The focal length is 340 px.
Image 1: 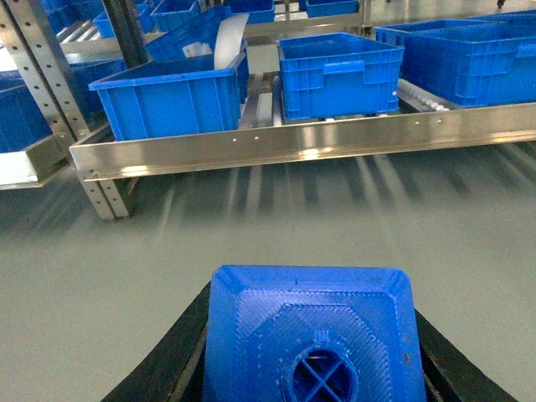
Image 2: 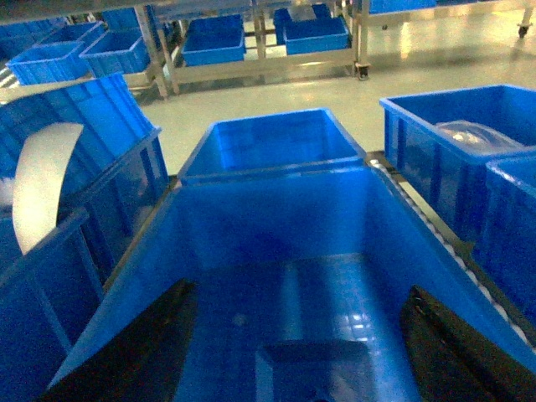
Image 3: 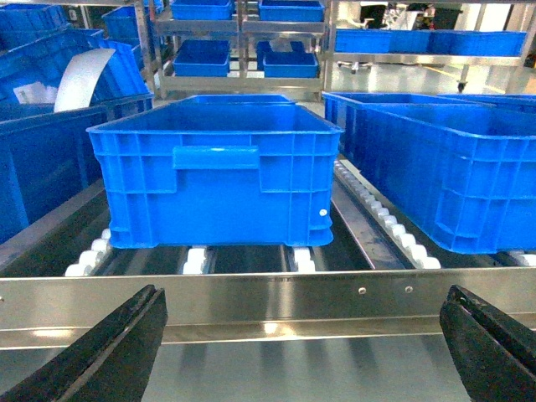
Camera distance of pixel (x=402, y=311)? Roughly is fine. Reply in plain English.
Estimated at 41 cm.
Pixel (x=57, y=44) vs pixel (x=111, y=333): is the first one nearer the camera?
Nope.
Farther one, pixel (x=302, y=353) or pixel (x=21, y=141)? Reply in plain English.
I think pixel (x=302, y=353).
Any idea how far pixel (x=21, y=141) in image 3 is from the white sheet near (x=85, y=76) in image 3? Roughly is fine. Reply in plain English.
29 cm or so.
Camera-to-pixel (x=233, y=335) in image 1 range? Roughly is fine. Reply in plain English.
7 cm, roughly.
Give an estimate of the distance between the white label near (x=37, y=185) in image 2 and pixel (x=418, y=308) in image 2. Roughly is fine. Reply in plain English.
Somewhere around 53 cm.
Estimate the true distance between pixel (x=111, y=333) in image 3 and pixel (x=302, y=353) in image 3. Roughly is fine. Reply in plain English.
Roughly 72 cm.
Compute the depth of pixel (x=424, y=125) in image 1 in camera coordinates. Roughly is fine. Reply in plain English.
87 cm from the camera.
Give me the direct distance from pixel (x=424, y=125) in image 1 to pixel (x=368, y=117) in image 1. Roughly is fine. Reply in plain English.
Somewhere around 17 cm.
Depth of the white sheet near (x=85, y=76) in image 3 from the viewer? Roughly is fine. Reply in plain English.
Close to 72 cm.
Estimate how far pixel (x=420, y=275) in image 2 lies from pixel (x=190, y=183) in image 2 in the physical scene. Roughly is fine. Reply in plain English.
Around 37 cm, point to point.
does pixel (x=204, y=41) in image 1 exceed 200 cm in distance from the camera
Nope.
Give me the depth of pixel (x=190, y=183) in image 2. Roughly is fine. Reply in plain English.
Depth: 56 cm.
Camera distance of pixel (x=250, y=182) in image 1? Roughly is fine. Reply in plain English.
Around 137 cm.
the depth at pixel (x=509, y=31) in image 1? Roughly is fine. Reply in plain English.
I'd say 114 cm.
